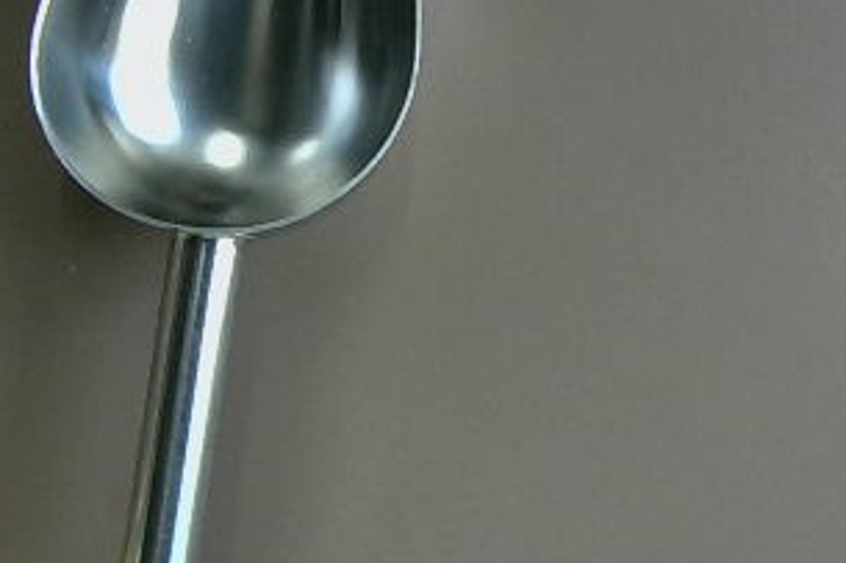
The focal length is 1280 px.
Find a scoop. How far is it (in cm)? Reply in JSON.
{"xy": [223, 42], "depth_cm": 33.3}
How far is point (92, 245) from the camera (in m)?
0.36
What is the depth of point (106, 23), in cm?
32.2
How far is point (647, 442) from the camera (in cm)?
36.9
